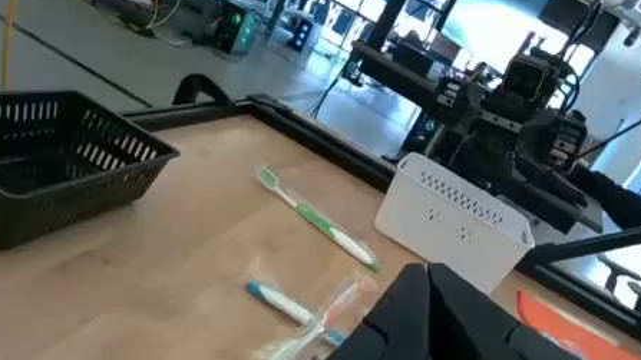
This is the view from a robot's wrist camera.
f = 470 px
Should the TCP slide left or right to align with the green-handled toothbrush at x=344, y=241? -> Left
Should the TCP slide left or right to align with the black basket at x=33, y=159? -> Left
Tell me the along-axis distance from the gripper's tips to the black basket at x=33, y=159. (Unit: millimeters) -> About 259 mm
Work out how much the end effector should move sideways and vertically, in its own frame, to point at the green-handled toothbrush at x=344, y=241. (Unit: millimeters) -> Left by 50 mm, then down by 166 mm
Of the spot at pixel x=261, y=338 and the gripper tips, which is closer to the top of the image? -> The gripper tips
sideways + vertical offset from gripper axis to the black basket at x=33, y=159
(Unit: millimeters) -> Left by 288 mm, then down by 41 mm
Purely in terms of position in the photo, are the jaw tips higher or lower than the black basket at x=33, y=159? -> Lower
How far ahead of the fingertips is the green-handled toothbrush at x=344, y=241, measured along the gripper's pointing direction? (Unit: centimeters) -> About 37.2 cm
